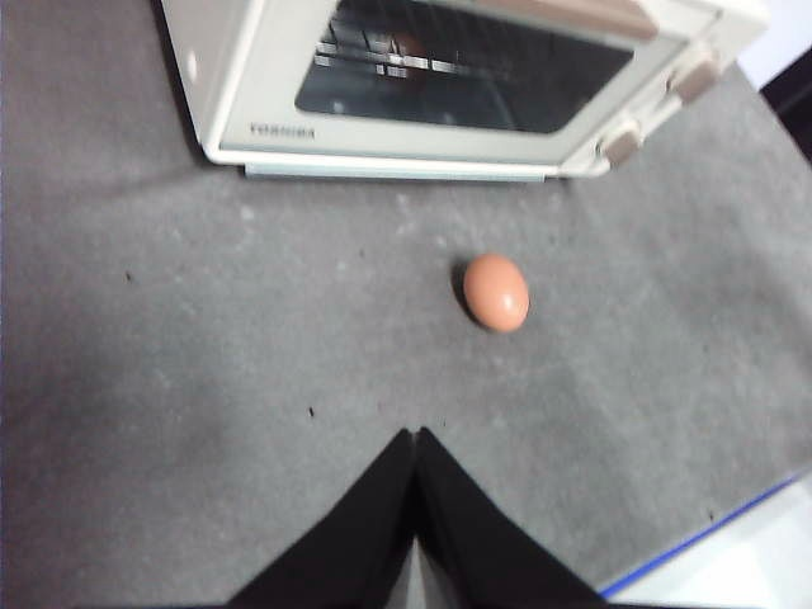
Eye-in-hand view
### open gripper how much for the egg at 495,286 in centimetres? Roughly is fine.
5 cm wide.

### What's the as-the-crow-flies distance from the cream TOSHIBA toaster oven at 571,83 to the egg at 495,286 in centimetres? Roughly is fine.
About 15 cm, straight-line.

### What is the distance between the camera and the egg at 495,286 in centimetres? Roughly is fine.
I'd say 42 cm.

